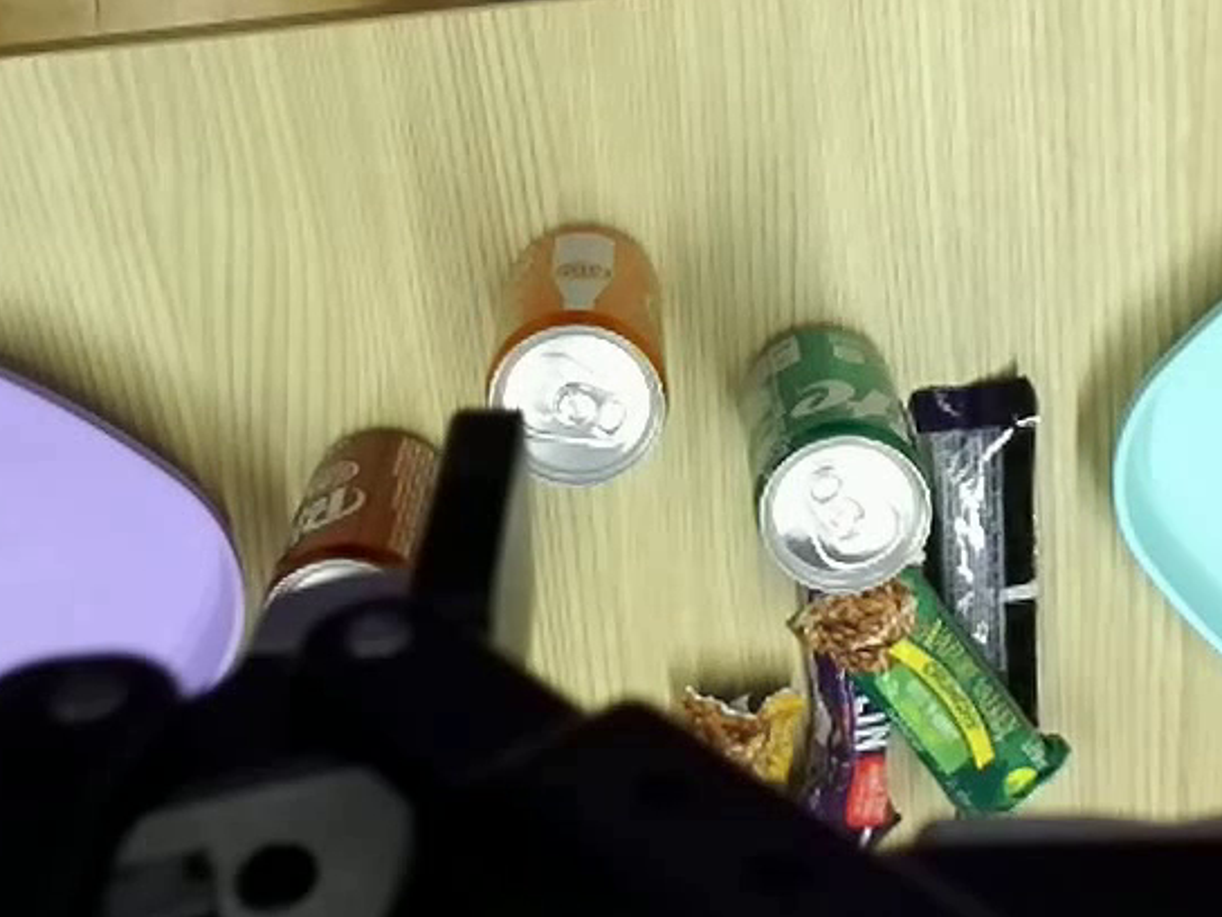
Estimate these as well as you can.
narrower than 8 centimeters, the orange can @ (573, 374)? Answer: yes
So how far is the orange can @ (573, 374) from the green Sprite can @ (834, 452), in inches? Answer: 3 inches
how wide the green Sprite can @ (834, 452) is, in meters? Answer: 0.05 meters
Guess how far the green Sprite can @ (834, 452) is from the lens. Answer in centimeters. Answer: 51 centimeters
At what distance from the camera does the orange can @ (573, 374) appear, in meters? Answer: 0.50 meters
